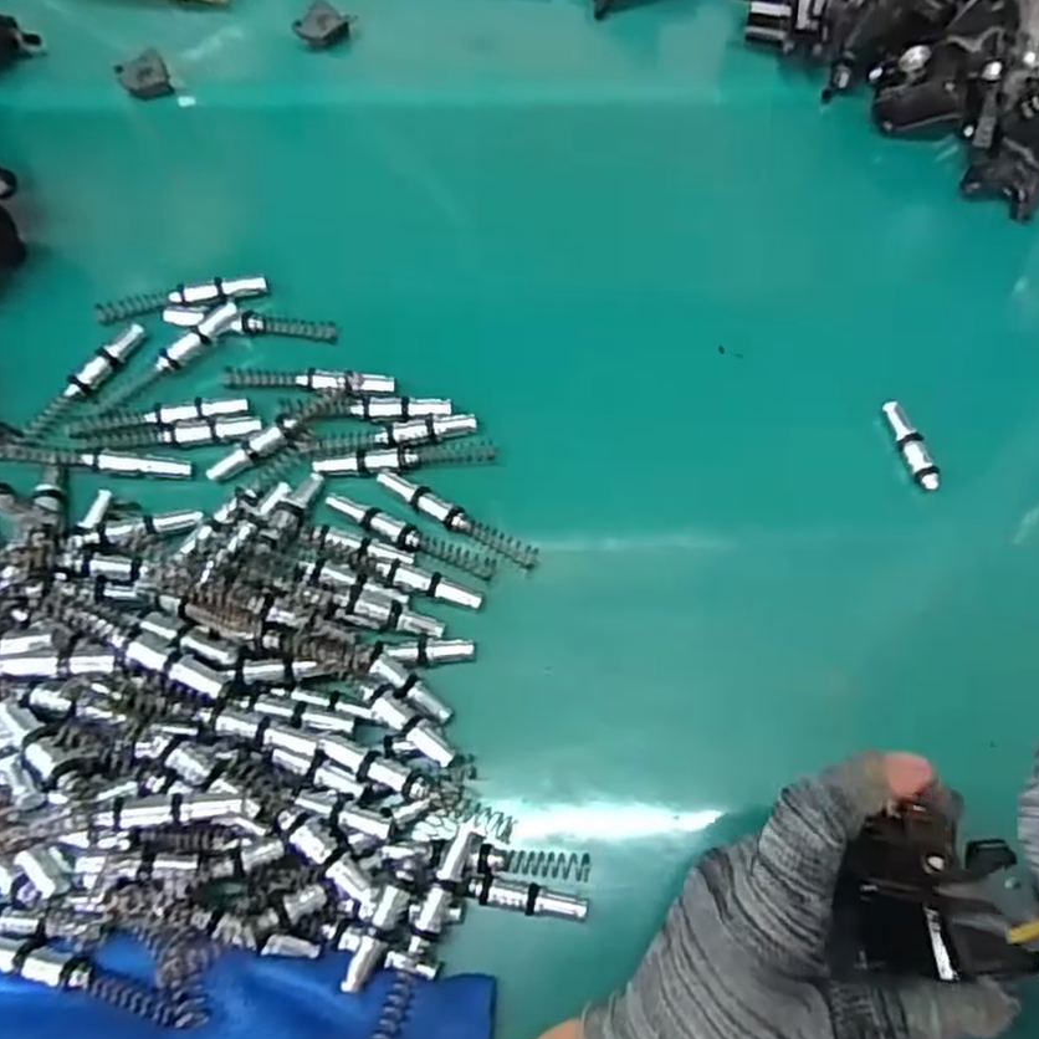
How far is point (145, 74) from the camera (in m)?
0.489
